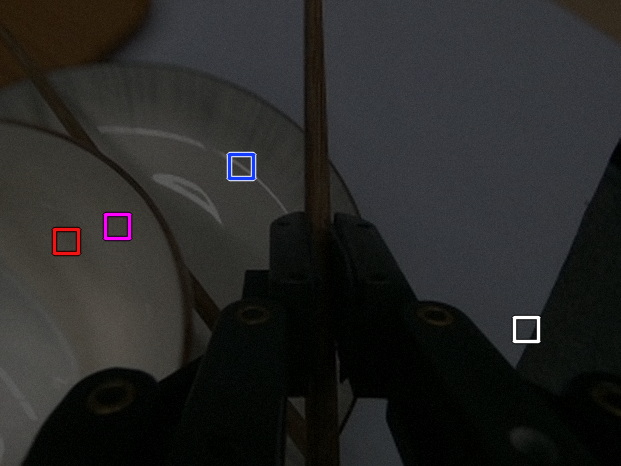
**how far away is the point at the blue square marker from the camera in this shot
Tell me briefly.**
0.182 m, roughly.

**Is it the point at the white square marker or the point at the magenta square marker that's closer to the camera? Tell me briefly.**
Should be the point at the magenta square marker.

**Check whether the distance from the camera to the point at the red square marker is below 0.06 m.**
no

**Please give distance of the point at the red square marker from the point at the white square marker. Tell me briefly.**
Close to 0.200 m.

